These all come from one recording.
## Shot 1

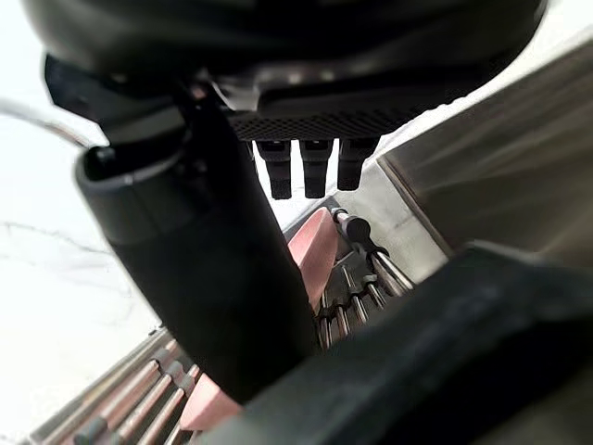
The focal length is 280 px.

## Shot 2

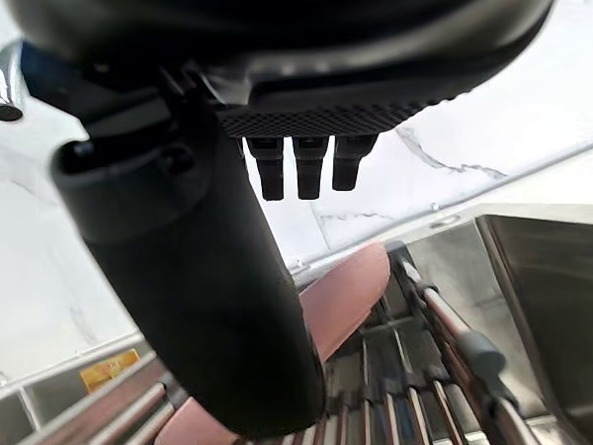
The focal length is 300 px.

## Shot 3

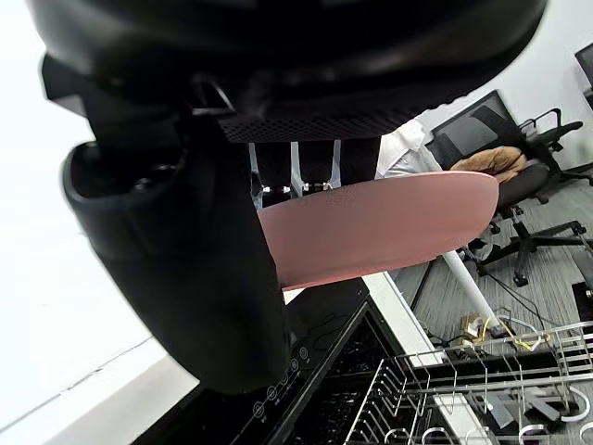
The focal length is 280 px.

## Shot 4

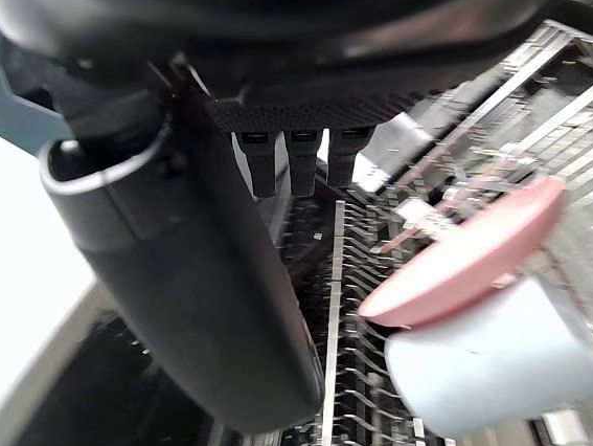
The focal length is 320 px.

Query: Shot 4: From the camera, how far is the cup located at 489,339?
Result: Relative to the camera, the cup located at 489,339 sits at a depth of 0.200 m.
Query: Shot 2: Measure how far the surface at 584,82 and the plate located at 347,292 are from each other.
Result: The real-world distance between the surface at 584,82 and the plate located at 347,292 is approximately 0.448 m.
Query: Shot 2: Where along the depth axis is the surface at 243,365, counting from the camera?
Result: The surface at 243,365 is at a depth of 0.071 m.
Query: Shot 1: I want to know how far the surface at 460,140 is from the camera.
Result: The scene depth at the surface at 460,140 is 0.196 m.
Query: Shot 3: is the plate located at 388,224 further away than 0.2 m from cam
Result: No
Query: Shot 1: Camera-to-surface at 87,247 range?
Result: The range from the camera to the surface at 87,247 is 0.523 m.
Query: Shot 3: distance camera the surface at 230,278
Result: Relative to the camera, the surface at 230,278 sits at a depth of 0.060 m.
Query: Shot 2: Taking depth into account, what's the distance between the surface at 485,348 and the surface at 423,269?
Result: The vector from the surface at 485,348 to the surface at 423,269 has a length of 0.194 m.
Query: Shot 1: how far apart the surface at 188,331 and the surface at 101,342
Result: A straight line from the surface at 188,331 to the surface at 101,342 would be 0.629 m long.
